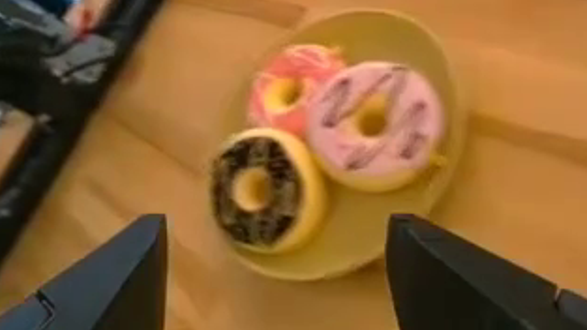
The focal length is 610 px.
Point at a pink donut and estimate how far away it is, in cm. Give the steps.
Pixel: (374, 126)
Edges: (322, 162), (432, 88)
Size in pixels = √((432 - 322)² + (162 - 88)²) = 133 px
Actual size ≈ 7.9 cm
Depth = focal length × actual size / size in pixels = 610 × 7.9 / 133 = 36.2 cm
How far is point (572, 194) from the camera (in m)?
0.319
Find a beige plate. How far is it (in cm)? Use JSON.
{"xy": [374, 34], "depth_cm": 42.4}
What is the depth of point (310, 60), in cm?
43.5
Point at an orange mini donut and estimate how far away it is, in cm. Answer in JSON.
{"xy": [285, 83], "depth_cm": 44.8}
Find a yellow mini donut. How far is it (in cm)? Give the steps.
Pixel: (265, 177)
Edges: (269, 128), (269, 252)
Size in pixels = 252 - 128 = 124 px
Actual size ≈ 8.0 cm
Depth = focal length × actual size / size in pixels = 610 × 8.0 / 124 = 39.4 cm
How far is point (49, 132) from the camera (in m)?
0.646
